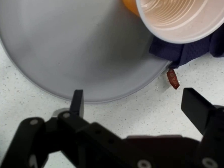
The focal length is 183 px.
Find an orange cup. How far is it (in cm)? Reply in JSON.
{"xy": [175, 9], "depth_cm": 21.8}
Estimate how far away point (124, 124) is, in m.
0.353
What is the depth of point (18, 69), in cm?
26.8
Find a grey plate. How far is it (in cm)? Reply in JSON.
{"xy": [49, 42], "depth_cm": 27.1}
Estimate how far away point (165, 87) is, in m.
0.328
